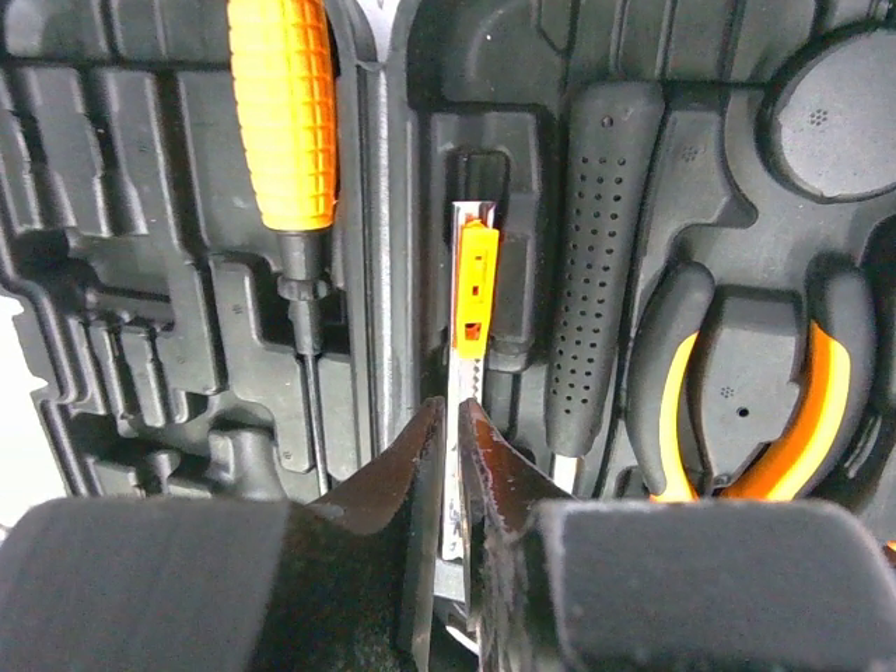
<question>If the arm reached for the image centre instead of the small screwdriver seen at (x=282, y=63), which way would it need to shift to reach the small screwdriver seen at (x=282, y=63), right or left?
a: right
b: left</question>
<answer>b</answer>
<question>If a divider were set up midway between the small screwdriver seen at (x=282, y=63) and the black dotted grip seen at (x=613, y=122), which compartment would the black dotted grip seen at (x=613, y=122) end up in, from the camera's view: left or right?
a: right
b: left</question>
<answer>a</answer>
